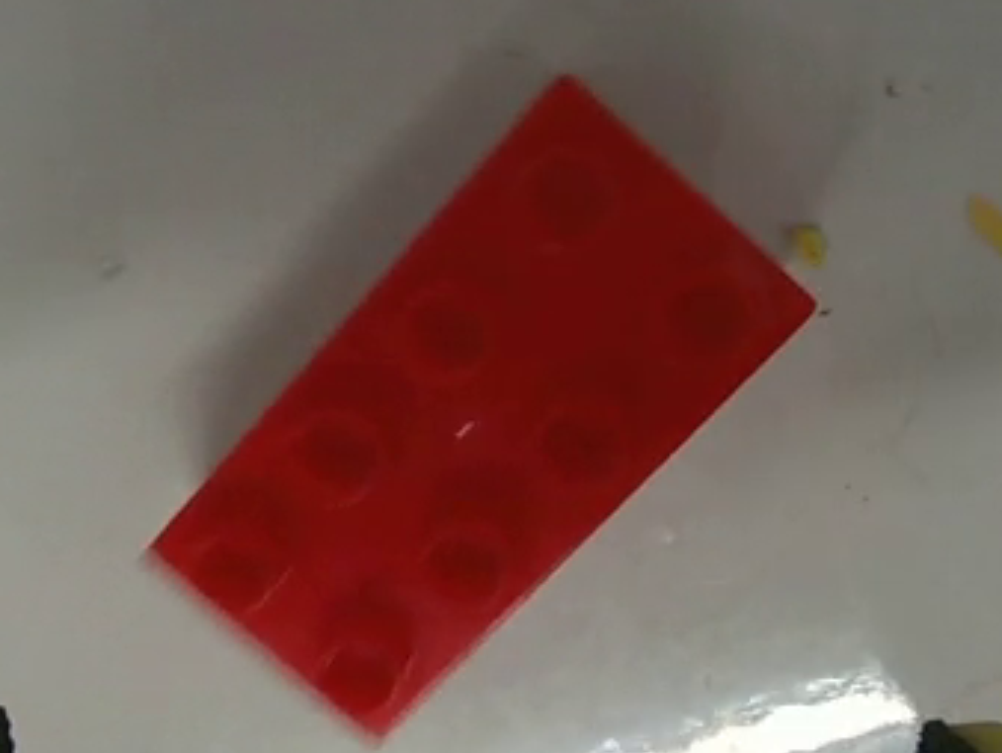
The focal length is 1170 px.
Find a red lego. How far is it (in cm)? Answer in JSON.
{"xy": [576, 312], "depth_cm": 10.7}
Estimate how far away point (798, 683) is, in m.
0.134
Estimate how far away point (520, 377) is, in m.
0.109
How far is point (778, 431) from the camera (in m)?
0.128
